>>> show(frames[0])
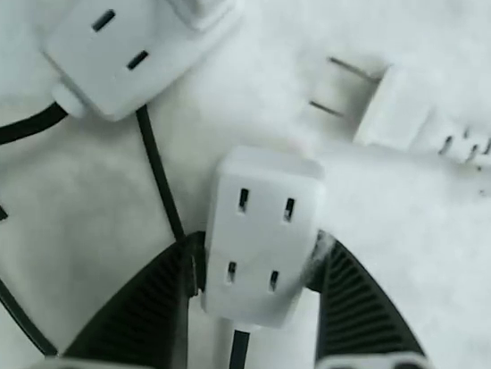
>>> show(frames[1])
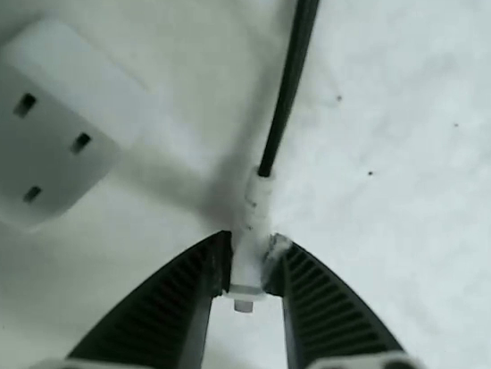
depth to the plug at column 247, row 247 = 122 mm
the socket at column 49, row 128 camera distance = 90 mm
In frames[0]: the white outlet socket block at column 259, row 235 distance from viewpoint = 115 mm
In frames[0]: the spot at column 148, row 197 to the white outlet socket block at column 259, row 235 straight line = 46 mm
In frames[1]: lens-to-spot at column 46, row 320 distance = 174 mm
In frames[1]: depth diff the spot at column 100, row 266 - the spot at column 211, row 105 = 46 mm
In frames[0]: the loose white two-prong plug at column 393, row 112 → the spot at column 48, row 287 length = 138 mm
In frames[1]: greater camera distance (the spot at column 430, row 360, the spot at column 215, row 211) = the spot at column 430, row 360
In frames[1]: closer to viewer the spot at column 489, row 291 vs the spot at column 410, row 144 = the spot at column 410, row 144
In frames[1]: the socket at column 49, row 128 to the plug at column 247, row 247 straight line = 62 mm
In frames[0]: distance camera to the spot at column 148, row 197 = 140 mm
